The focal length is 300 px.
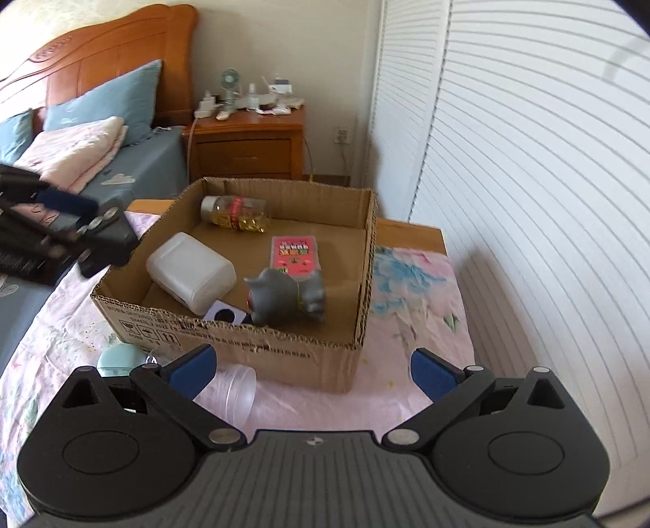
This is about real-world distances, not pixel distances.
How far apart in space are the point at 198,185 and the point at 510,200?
465mm

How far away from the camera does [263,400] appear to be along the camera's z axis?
0.255 m

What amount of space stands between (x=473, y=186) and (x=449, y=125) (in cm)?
16.8

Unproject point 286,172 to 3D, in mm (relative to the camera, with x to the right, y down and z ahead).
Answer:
(-117, -430, 1171)

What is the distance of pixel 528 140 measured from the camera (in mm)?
317

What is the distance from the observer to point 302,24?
1023 mm

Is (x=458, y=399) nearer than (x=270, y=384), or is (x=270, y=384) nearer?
(x=458, y=399)

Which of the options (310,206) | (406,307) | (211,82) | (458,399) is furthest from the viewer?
(211,82)

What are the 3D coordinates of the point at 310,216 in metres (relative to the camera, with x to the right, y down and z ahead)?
(-0.006, -0.088, 0.425)

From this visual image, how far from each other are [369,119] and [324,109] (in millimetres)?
227

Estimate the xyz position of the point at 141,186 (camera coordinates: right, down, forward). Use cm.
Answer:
(-53.8, -28.7, 80.3)

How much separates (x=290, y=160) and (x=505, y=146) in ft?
2.936

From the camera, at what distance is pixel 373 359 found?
290 millimetres

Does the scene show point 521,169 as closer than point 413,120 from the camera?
Yes

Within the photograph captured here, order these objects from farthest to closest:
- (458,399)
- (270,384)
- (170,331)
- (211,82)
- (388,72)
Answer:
(211,82) > (388,72) > (270,384) > (170,331) > (458,399)

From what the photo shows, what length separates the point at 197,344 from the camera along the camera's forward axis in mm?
240

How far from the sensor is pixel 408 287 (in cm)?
35.9

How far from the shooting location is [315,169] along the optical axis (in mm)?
1575

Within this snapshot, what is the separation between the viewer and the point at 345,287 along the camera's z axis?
1.080ft

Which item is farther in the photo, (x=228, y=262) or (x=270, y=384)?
(x=228, y=262)

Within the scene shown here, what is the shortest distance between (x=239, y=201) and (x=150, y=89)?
1066mm

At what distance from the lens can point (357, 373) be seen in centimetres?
27.9

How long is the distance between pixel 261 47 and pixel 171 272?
1.341 metres
